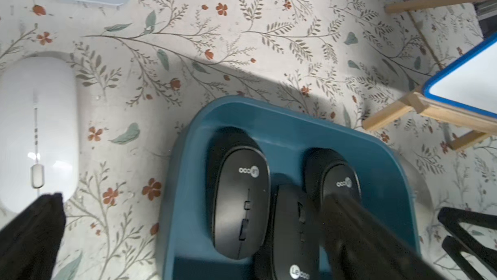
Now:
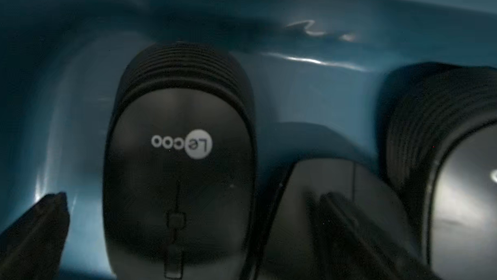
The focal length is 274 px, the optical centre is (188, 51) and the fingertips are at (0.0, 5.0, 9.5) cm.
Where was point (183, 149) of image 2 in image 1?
[250, 173]
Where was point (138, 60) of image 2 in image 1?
[220, 138]
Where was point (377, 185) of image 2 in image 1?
[305, 192]
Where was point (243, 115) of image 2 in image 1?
[264, 162]
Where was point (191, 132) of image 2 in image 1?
[252, 166]
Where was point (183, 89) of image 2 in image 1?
[247, 149]
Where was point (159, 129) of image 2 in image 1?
[241, 165]
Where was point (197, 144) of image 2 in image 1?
[254, 171]
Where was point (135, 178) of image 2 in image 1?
[232, 188]
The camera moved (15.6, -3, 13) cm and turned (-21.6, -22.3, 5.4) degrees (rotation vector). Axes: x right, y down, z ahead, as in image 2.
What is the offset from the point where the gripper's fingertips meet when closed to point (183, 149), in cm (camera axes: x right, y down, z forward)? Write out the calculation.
Match in image 1: (250, 173)
Lens distortion: small
With the camera's turn undone = (250, 173) rotated by (21.6, 22.3, -5.4) degrees = (376, 61)
Parallax in x = 376 − 183 = 193 px
Pixels from centre = 376 − 188 = 188 px
Depth = (focal length × move right − pixels from centre × move ahead) ÷ parallax = (274 × 15.6 − 188 × 13) ÷ 193 = (4274.4 − 2444) ÷ 193 = 1830.4 ÷ 193 = 9.5 cm
Right of the camera ≈ -0.2 cm
Down from the camera ≈ 3.2 cm
From the fingertips = (right, down, depth) − fingertips = (-0.2, 3.2, 9.5) − (0.0, 5.0, 9.5) = (-0.2, -1.8, 0.0) cm
Between the fingers? maybe
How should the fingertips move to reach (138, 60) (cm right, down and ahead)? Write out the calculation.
Match in image 1: (220, 138)
Lens distortion: small
With the camera's turn undone = (220, 138) rotated by (21.6, 22.3, -5.4) degrees = (340, 26)
Parallax in x = 340 − 138 = 202 px
Pixels from centre = 340 − 188 = 152 px
Depth = (focal length × move right − pixels from centre × move ahead) ÷ parallax = (274 × 15.6 − 152 × 13) ÷ 202 = (4274.4 − 1976) ÷ 202 = 2298.4 ÷ 202 = 11.4 cm
Right of the camera = (x − centre x) × depth ÷ focal length = (138 − 188) × 11.4 ÷ 274 = -2.1 cm
Down from the camera = (y − centre y) × depth ÷ focal length = (60 − 51) × 11.4 ÷ 274 = 0.4 cm
From the fingertips = (right, down, depth) − fingertips = (-2.1, 0.4, 11.4) − (0.0, 5.0, 9.5) = (-2.1, -4.6, 1.9) cm
Between the fingers? no
